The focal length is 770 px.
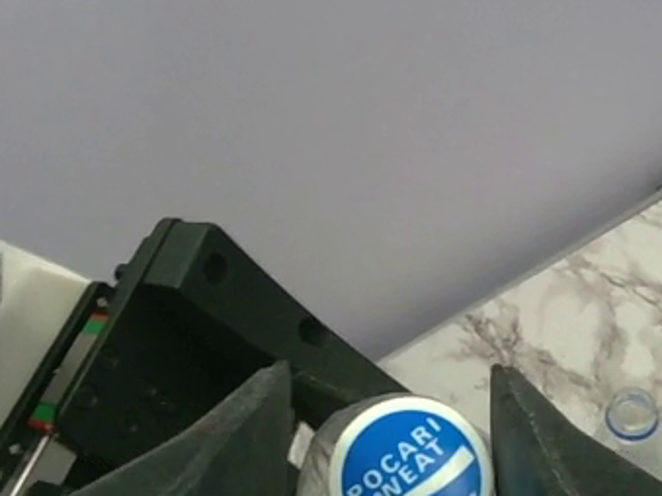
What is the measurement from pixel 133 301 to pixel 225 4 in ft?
1.48

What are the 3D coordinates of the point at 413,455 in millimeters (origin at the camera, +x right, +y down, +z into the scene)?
(14, 36, 131)

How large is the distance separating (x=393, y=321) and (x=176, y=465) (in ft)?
2.46

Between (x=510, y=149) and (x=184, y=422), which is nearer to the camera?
(x=184, y=422)

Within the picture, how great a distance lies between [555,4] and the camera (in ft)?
2.36

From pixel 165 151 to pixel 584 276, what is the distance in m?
0.46

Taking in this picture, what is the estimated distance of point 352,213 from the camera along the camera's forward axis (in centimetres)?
74.5

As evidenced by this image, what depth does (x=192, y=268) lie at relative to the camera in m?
0.19

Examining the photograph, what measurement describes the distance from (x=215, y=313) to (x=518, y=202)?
68.0cm

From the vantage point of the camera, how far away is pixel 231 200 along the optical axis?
2.245 feet

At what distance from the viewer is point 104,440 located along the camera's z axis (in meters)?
0.18

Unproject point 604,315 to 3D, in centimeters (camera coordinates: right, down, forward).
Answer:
(28.2, 6.9, 76.4)

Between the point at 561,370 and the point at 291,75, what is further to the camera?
the point at 561,370

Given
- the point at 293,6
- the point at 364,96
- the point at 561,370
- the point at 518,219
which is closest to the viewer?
the point at 293,6

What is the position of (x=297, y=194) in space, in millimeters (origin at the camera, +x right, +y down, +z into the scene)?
(-29, -48, 709)

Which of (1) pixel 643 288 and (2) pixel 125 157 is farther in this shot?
(1) pixel 643 288

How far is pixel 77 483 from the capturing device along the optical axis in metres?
0.18

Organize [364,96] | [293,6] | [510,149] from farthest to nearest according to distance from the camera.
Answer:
[510,149] > [364,96] > [293,6]

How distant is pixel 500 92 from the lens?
744 millimetres

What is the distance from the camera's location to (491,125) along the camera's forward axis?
0.76 meters

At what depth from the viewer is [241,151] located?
0.67m

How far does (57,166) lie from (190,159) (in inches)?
3.98

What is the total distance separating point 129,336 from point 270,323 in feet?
0.12
